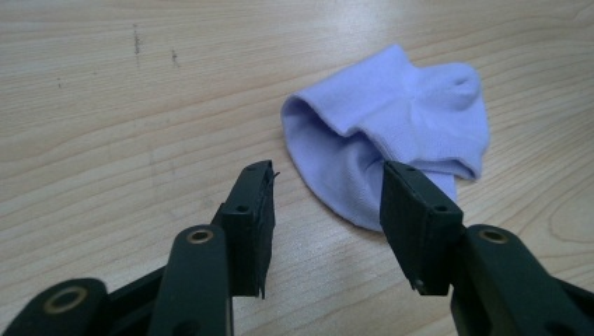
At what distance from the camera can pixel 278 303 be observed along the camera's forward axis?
119 millimetres

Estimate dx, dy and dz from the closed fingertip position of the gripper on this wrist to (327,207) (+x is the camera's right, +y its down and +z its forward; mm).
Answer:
(4, 11, 27)

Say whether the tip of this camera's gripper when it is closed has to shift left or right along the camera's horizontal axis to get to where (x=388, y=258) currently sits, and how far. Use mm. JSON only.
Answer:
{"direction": "right", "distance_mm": 30}

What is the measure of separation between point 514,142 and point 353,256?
11.5 centimetres

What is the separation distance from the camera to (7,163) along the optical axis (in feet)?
0.469

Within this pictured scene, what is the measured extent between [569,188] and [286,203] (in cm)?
14.4

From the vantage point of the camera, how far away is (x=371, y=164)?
0.137 metres

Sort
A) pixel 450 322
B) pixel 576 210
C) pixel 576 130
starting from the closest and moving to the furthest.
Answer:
1. pixel 450 322
2. pixel 576 210
3. pixel 576 130

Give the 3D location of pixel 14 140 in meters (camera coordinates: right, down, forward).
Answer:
(-0.140, -0.014, 0.149)

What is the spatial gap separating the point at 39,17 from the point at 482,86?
28.5 cm

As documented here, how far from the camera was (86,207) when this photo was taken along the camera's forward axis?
0.441 feet

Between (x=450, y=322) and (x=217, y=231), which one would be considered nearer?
(x=217, y=231)

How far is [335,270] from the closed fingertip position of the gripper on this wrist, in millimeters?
38

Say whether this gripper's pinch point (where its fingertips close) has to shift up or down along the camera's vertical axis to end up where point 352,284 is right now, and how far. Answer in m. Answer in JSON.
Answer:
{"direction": "down", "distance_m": 0.040}

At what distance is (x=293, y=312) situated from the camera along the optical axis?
118 millimetres

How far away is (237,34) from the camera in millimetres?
198

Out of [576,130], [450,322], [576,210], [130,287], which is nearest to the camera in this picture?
[130,287]

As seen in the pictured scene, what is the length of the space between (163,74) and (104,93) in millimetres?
33

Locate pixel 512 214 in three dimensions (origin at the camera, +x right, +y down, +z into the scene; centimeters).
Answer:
(10.3, 2.2, 14.4)

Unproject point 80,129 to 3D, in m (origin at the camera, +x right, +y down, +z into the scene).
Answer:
(-0.111, -0.020, 0.155)

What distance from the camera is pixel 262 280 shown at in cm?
8.3

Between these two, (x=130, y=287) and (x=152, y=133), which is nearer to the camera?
(x=130, y=287)

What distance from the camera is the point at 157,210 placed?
0.446 feet

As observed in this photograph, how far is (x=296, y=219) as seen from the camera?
0.137 m

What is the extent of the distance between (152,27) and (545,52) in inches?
10.44

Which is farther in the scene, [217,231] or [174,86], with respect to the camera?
[174,86]

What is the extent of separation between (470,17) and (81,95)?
0.262 metres
